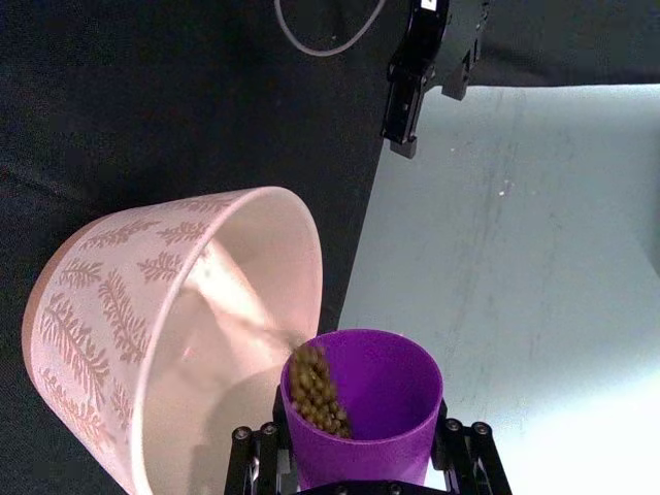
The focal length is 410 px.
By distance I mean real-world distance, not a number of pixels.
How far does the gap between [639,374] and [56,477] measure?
0.81 meters

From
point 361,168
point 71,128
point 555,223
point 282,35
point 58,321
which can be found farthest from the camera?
point 555,223

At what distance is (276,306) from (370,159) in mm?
350

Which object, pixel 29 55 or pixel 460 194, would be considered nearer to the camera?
pixel 29 55

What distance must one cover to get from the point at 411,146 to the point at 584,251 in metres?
0.61

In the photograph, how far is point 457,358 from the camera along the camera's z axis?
2.478 feet

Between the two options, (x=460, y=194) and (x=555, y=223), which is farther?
(x=460, y=194)

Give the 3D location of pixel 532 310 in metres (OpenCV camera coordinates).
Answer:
(0.373, 0.115, 0.740)

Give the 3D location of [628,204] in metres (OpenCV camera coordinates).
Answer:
(0.553, -0.080, 0.742)

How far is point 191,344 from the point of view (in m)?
0.23

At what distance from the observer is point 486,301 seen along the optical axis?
2.517 feet

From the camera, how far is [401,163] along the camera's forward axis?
0.89 metres

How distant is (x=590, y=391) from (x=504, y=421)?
0.15m

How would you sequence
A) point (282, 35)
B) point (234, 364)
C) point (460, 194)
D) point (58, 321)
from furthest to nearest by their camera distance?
1. point (460, 194)
2. point (282, 35)
3. point (234, 364)
4. point (58, 321)

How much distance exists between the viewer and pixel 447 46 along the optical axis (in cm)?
25.3

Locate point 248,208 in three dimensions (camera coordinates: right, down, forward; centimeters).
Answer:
(-3.5, -1.7, 17.4)

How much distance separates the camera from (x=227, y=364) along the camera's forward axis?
22.8 cm

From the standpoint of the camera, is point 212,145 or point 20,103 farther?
point 212,145

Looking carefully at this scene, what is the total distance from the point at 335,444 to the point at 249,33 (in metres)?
0.23

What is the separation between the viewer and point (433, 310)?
79.0cm

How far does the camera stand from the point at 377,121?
1.760 feet

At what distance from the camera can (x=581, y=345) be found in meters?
0.70

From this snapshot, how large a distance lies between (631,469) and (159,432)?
0.77 metres
